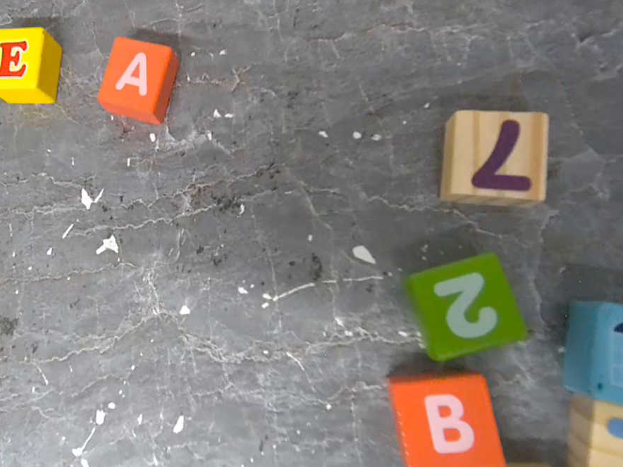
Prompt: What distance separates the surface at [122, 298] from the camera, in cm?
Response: roughly 20.3 cm

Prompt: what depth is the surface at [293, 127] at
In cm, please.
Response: roughly 21.3 cm

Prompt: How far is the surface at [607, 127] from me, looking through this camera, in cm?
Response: roughly 21.5 cm

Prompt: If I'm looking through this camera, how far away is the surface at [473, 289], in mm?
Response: roughly 191 mm

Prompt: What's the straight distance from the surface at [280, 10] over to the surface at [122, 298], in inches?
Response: roughly 5.6 in

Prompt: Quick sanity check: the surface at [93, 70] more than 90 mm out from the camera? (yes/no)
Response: yes

